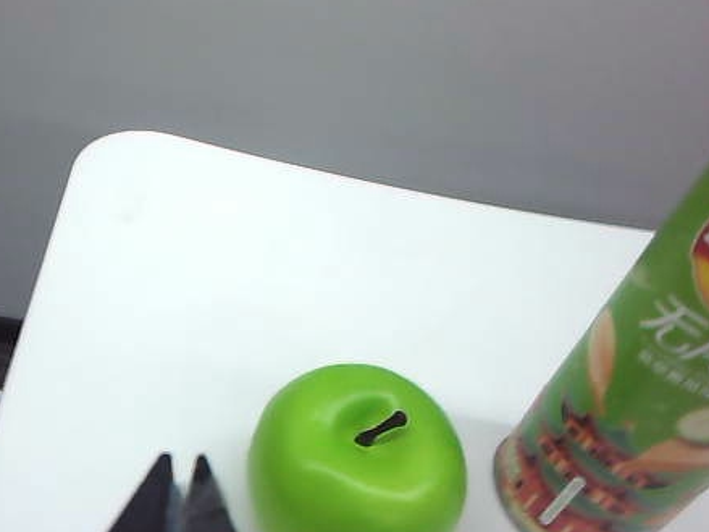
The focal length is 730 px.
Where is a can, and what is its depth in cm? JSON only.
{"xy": [641, 418], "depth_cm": 25.2}
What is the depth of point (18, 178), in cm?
92.7
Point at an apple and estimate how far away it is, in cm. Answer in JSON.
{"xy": [357, 471], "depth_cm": 24.8}
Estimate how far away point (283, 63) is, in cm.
80.5
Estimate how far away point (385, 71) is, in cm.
80.7
